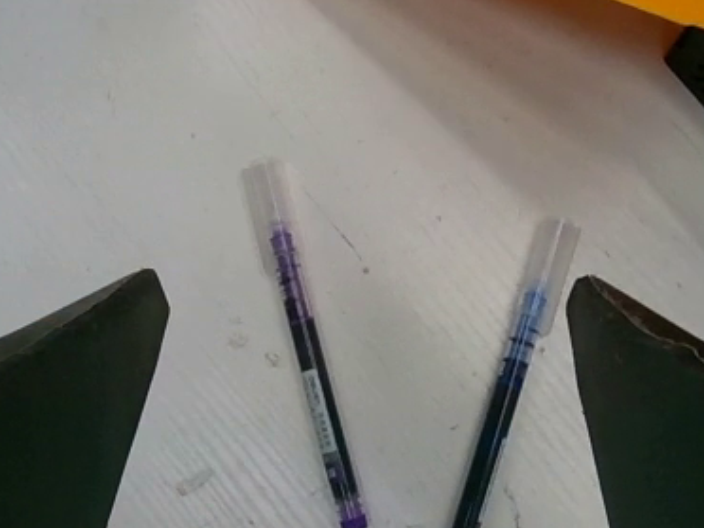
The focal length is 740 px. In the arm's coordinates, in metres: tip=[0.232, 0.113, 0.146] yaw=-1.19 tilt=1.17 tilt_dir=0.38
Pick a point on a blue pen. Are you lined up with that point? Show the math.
Blue pen: pixel (506, 400)
Where the gripper would land if lowered straight down: (384, 356)
Error right in the image ≈ 0.044 m
Error up in the image ≈ -0.016 m
Image right, in the arm's axes = (cos(yaw), sin(yaw)) = (cos(-1.19), sin(-1.19)) = (0.372, -0.928)
Image up, in the arm's axes = (-sin(yaw), cos(yaw)) = (0.928, 0.372)
Move = error right · image right + error up · image up = 0.044 · (0.372, -0.928) + (-0.016) · (0.928, 0.372) = (0.002, -0.047) m
New position = tip + move = (0.232, 0.113) + (0.002, -0.047) = (0.234, 0.066) m
Length of the move = √(0.002² + (-0.047)²) = 0.047 m
Lined up (within 0.02 m)? 0.047 ≥ 0.02, so no
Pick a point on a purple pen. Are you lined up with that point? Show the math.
Purple pen: pixel (305, 352)
Where the gripper would land if lowered straight down: (384, 356)
Error right in the image ≈ -0.029 m
Error up in the image ≈ 0.001 m
Image right, in the arm's axes = (cos(yaw), sin(yaw)) = (cos(-1.19), sin(-1.19)) = (0.372, -0.928)
Image up, in the arm's axes = (-sin(yaw), cos(yaw)) = (0.928, 0.372)
Move = error right · image right + error up · image up = -0.029 · (0.372, -0.928) + 0.001 · (0.928, 0.372) = (-0.010, 0.027) m
New position = tip + move = (0.232, 0.113) + (-0.010, 0.027) = (0.222, 0.140) m
Length of the move = √((-0.010)² + 0.027²) = 0.029 m
Lined up (within 0.02 m)? 0.029 ≥ 0.02, so no
